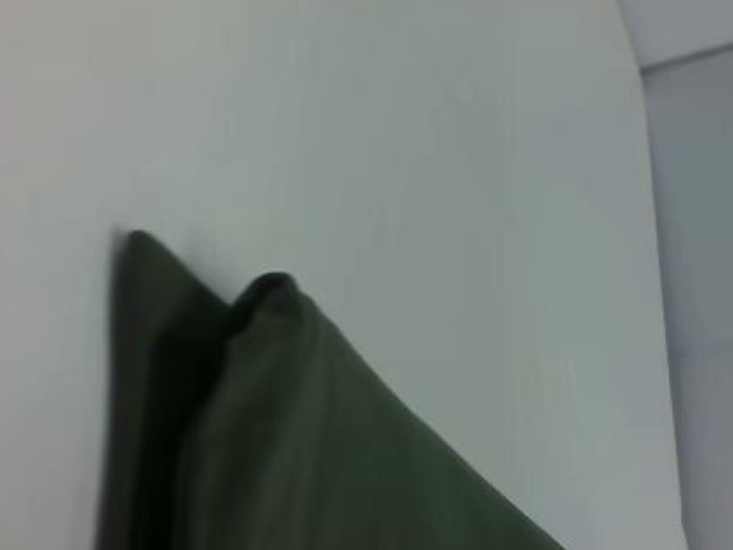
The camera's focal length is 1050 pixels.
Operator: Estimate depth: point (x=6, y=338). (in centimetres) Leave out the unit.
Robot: 21
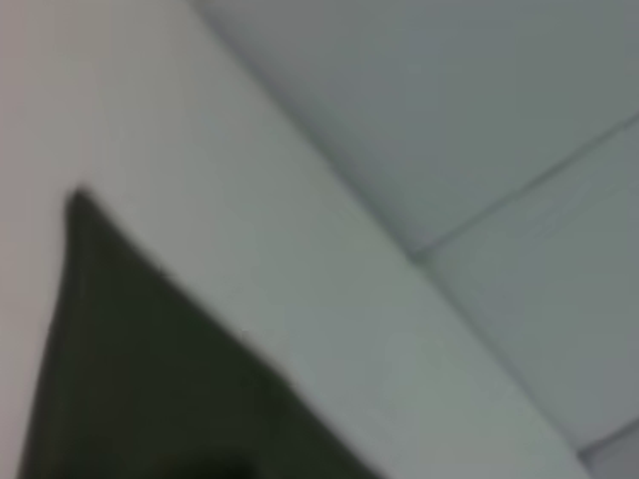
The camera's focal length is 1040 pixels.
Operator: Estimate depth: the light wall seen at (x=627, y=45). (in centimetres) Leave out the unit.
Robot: 95
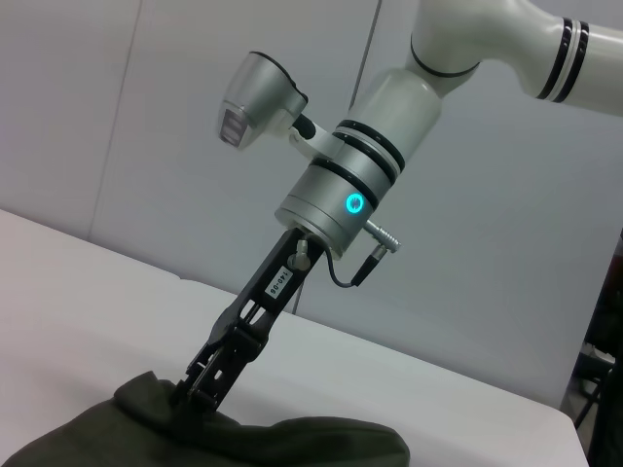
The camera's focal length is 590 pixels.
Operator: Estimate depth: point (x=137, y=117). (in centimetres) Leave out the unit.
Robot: 91
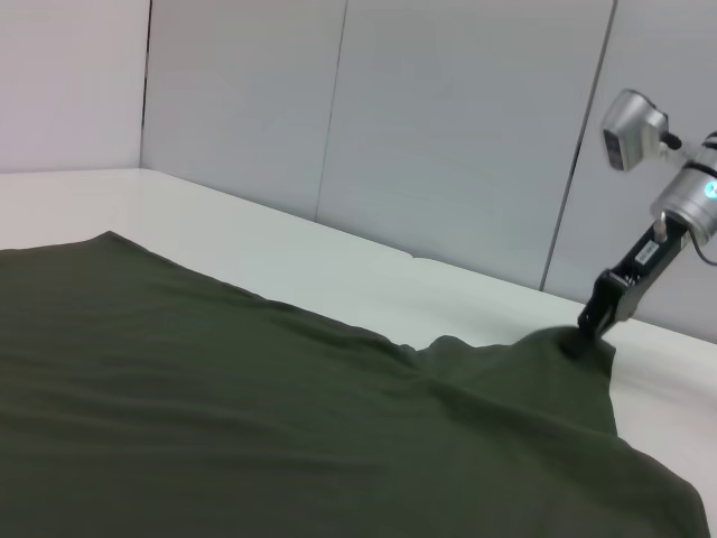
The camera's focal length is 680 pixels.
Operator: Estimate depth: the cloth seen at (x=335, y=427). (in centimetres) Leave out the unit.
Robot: 48
